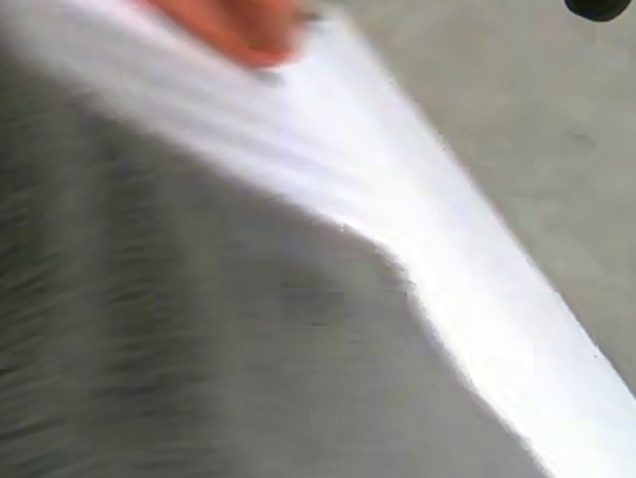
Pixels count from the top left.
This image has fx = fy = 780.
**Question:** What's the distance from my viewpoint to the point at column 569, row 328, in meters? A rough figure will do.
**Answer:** 0.62 m

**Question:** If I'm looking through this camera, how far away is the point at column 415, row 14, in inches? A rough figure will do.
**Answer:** 32 in

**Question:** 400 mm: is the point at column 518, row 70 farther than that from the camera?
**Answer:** Yes

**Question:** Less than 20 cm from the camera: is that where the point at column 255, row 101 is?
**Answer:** No

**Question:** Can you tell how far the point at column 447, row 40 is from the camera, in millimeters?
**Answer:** 785 mm

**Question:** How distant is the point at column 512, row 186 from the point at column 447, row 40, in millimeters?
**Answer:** 173 mm

